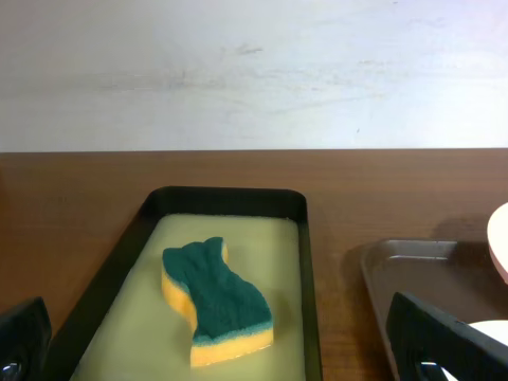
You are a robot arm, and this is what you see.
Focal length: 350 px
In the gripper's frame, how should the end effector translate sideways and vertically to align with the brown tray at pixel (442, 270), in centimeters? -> In the tool frame, pointing the fingers straight at the brown tray at pixel (442, 270) calls for a shift of 21.8 cm to the right and 14.5 cm down.
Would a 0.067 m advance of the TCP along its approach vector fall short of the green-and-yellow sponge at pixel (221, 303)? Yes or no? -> Yes.
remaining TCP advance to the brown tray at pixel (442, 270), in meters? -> 0.197 m.
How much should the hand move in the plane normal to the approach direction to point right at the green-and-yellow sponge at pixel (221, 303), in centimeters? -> In gripper coordinates, pointing the fingers straight at the green-and-yellow sponge at pixel (221, 303) calls for a shift of 0.1 cm to the right and 13.0 cm down.
